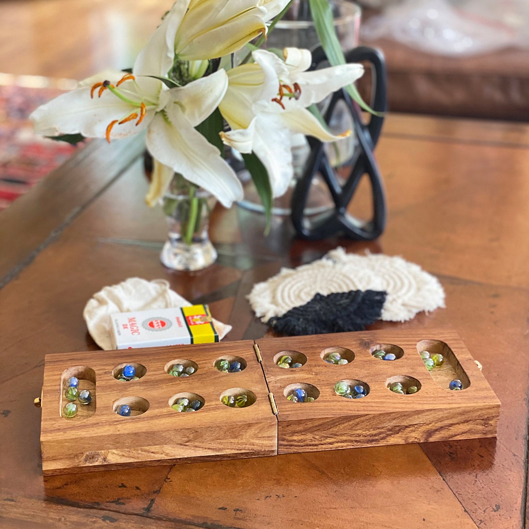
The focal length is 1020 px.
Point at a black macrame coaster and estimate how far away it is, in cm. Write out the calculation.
Pixel: (331, 313)
Edges: (269, 326), (385, 300)
Span in pixels = √((385 - 269)² + (326 - 300)²) = 119 px
True span ≈ 11.1 cm
Distance from the camera = focal length · true span / span in pixels = 1020 · 11.1 / 119 = 95.1 cm
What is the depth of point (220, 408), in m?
0.81
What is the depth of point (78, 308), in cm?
98.0
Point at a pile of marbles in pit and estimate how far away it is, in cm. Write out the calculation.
Pixel: (74, 396)
Edges: (70, 418), (78, 379)
Span in pixels = √((78 - 70)² + (418 - 379)²) = 40 px
True span ≈ 3.2 cm
Distance from the camera = focal length · true span / span in pixels = 1020 · 3.2 / 40 = 81.6 cm
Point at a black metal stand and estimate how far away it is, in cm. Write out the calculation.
Pixel: (356, 164)
Edges: (331, 235), (369, 48)
Span in pixels = √((369 - 331)² + (235 - 48)²) = 191 px
True span ≈ 20.7 cm
Distance from the camera = focal length · true span / span in pixels = 1020 · 20.7 / 191 = 110.5 cm
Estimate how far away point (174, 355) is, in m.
0.86
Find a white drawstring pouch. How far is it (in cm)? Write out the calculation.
Pixel: (132, 302)
Edges: (82, 312), (230, 326)
Span in pixels = √((230 - 82)² + (326 - 312)²) = 149 px
True span ≈ 14.1 cm
Distance from the camera = focal length · true span / span in pixels = 1020 · 14.1 / 149 = 96.5 cm
